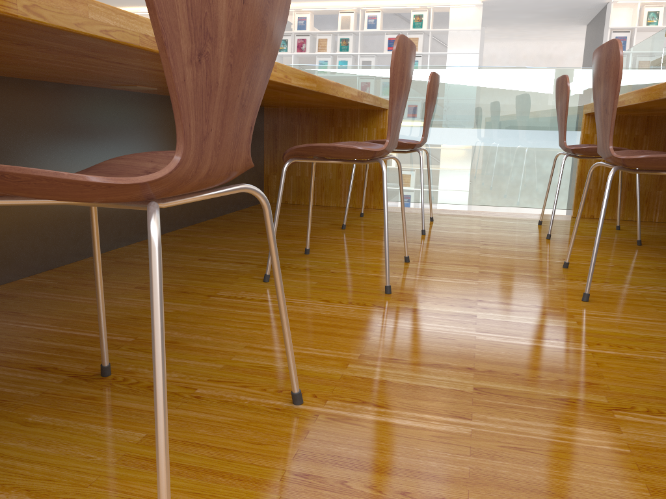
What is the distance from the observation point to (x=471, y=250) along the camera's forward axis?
2216 millimetres

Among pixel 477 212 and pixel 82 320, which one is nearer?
pixel 82 320

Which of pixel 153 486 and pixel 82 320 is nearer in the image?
pixel 153 486

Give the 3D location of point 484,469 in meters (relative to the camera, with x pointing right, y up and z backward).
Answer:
(0.20, -0.30, -0.78)

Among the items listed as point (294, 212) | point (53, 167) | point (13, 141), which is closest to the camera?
point (13, 141)

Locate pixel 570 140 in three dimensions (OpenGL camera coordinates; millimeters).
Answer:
(1300, 597, -3162)

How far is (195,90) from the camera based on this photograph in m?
0.59

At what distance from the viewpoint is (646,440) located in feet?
2.83

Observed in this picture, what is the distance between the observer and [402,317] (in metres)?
1.40

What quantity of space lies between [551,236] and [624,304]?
3.40 feet

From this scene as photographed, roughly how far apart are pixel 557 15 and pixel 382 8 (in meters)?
2.95

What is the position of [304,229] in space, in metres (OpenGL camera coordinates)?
(-0.13, 0.09, -2.57)

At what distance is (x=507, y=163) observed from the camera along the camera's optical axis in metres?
3.24

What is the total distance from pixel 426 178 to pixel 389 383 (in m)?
2.43

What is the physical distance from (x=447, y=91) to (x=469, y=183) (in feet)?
1.74

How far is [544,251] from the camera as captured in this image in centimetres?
223

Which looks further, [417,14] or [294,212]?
[417,14]

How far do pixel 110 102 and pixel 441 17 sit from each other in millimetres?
9831

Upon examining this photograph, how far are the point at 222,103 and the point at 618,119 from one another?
2.93 meters

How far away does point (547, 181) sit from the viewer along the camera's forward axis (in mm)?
3225

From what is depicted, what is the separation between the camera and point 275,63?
1.45 metres

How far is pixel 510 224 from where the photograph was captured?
288 cm

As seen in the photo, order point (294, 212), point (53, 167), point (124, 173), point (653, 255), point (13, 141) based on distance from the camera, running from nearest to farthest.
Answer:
point (124, 173) < point (13, 141) < point (53, 167) < point (653, 255) < point (294, 212)
